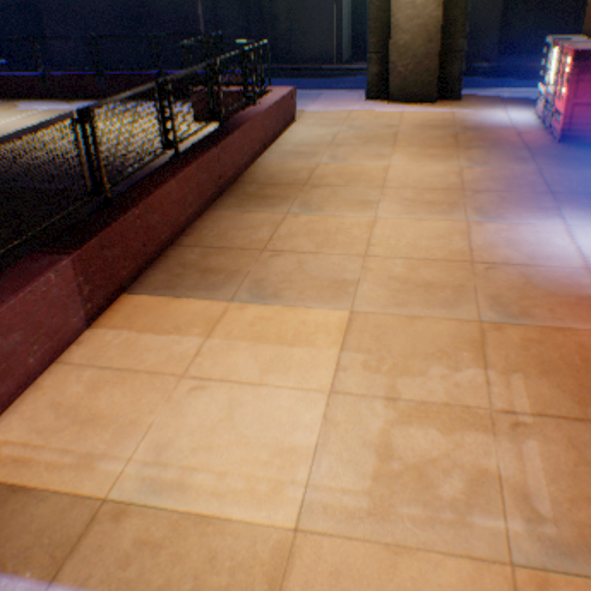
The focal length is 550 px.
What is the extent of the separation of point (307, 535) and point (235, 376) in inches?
77.4

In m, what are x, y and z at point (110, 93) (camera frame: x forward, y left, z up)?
(19.86, 6.79, 7.49)

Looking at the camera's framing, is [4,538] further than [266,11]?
No

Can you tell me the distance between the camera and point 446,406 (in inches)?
200

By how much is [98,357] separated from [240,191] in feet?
17.6

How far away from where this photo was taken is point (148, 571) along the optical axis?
3866 mm

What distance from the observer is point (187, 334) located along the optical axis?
6.32 m

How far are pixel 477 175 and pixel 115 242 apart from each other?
7.21 metres

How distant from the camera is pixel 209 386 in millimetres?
5517

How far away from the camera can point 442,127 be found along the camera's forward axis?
14.2m

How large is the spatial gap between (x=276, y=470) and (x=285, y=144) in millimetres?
10255

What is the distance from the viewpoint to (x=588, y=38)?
13.2 m

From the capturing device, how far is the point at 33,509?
14.3 ft

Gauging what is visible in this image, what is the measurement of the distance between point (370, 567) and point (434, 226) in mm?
5907

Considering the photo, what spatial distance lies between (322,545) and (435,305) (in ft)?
11.3

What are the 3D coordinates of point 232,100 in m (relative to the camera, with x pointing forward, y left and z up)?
(15.46, 1.81, 5.66)

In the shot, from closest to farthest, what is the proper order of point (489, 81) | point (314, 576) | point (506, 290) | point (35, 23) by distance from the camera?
point (314, 576) → point (506, 290) → point (489, 81) → point (35, 23)

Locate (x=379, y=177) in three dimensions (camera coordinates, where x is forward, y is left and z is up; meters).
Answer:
(10.89, -1.70, 2.42)

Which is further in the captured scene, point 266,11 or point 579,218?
point 266,11

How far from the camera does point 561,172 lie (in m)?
10.7

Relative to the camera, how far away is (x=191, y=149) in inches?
383

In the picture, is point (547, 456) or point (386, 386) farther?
point (386, 386)

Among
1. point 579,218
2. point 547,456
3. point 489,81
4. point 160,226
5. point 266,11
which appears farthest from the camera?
point 266,11
